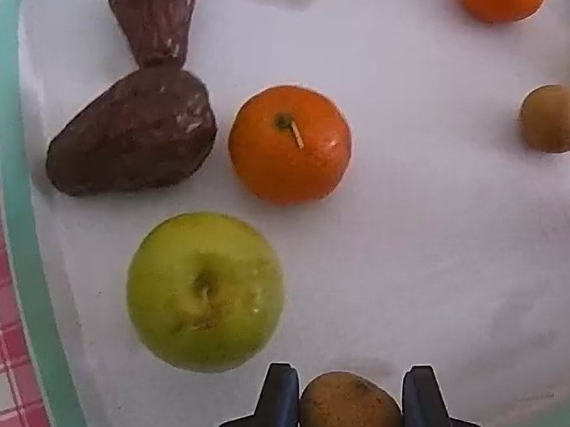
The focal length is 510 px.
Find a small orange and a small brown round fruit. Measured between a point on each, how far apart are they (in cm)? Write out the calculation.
Small orange: pixel (286, 140), depth ≈ 13.8 cm
Small brown round fruit: pixel (346, 419), depth ≈ 11.5 cm
Difference across the image ≈ 7.1 cm
Depth difference = 13.8 − 11.5 = 2.3 cm
Distance = √(difference across the image² + depth difference²) = √(7.1² + 2.3²) = 7.5 cm
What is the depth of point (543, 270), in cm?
17.3
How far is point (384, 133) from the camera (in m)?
0.176
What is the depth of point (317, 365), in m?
0.151
